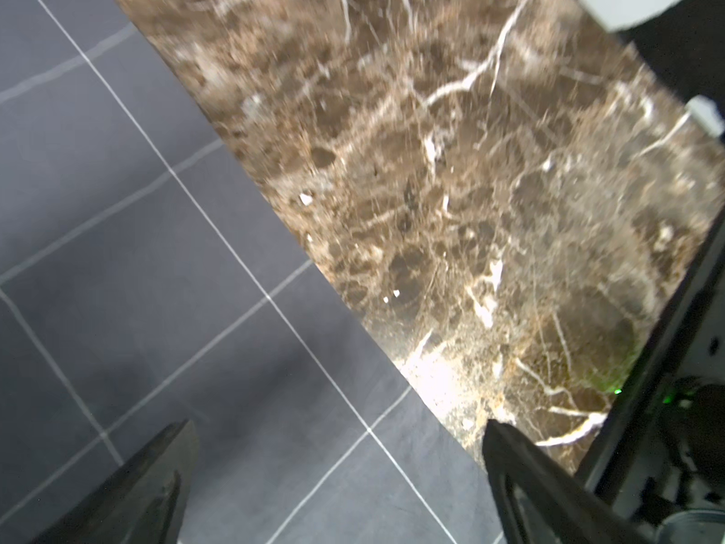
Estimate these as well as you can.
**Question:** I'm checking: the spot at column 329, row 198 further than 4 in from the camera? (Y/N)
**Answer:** Y

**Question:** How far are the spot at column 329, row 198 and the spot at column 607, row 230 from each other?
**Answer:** Approximately 8.5 in

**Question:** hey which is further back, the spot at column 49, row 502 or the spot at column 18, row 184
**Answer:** The spot at column 18, row 184

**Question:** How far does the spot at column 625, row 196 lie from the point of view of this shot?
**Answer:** Approximately 10.1 in

